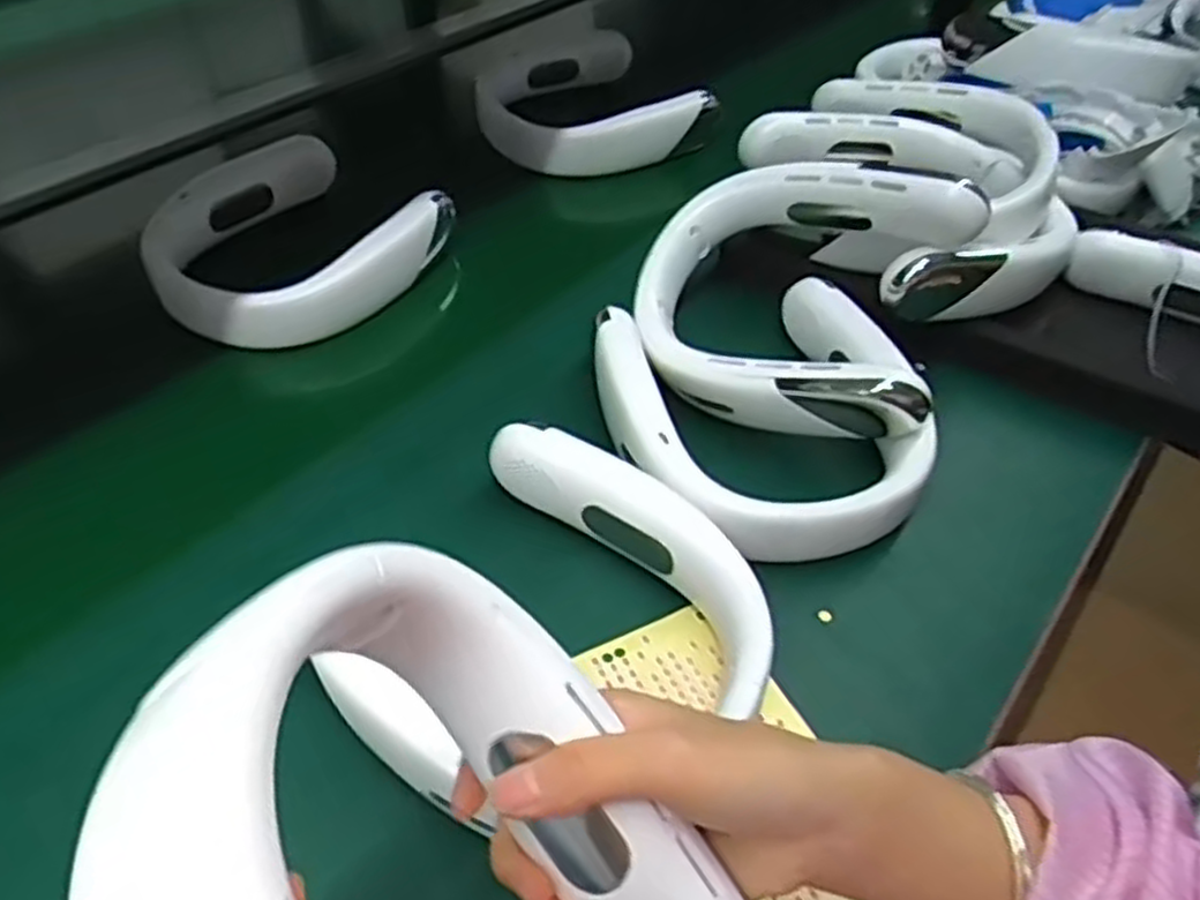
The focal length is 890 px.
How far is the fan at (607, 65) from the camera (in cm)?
85.0
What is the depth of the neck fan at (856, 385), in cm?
54.5
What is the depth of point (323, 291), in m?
0.648
